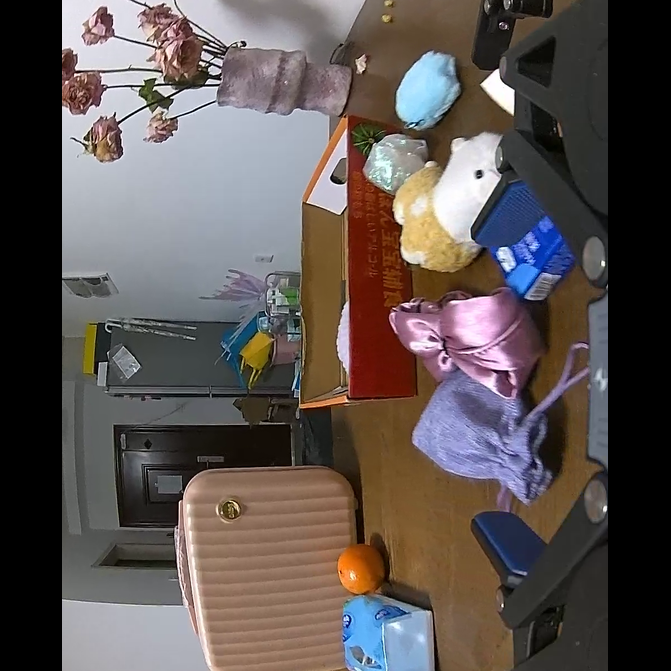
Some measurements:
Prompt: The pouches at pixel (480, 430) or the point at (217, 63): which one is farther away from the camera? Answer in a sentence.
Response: I think the point at (217, 63).

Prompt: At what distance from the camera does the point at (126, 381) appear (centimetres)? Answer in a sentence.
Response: The camera is 278.9 cm from the point at (126, 381).

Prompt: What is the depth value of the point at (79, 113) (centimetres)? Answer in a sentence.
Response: The point at (79, 113) sits about 47.0 cm away.

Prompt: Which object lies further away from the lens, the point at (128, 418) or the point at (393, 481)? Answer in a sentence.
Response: The point at (128, 418) is deeper.

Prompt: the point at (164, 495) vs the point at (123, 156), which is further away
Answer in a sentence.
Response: It would be the point at (164, 495).

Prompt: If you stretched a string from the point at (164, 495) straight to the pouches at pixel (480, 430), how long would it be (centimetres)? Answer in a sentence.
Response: That's roughly 475.8 cm.

